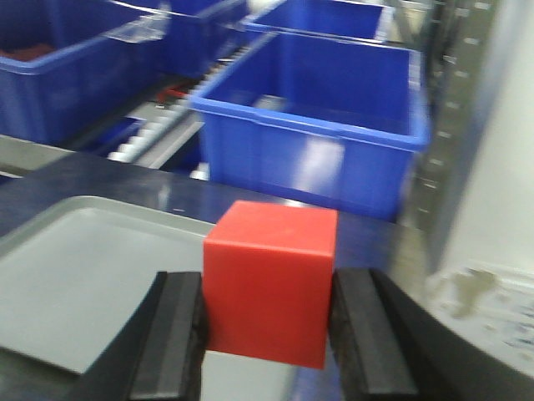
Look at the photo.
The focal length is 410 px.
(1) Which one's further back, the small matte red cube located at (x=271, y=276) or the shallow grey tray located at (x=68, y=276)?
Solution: The more distant is the shallow grey tray.
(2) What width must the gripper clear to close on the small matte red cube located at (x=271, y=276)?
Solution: That'd be about 3.4 cm.
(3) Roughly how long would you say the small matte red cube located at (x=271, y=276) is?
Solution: 4.9 cm, roughly.
